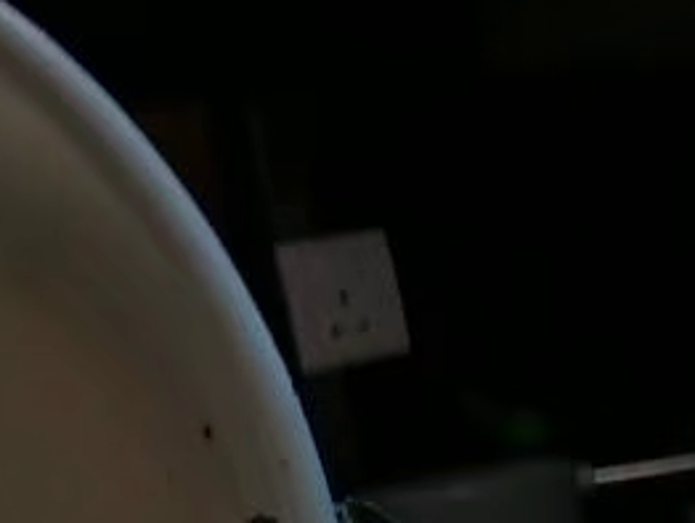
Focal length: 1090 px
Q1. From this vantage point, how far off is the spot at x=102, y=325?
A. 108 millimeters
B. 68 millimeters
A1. A

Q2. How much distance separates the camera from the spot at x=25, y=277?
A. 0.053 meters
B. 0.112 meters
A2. B

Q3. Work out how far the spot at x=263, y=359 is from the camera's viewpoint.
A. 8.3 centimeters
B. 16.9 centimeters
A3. A

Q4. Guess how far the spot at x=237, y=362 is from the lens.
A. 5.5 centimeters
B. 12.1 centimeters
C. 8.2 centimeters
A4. C

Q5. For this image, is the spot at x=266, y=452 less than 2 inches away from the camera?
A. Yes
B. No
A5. B

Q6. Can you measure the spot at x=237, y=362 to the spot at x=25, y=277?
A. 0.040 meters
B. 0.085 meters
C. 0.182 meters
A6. A

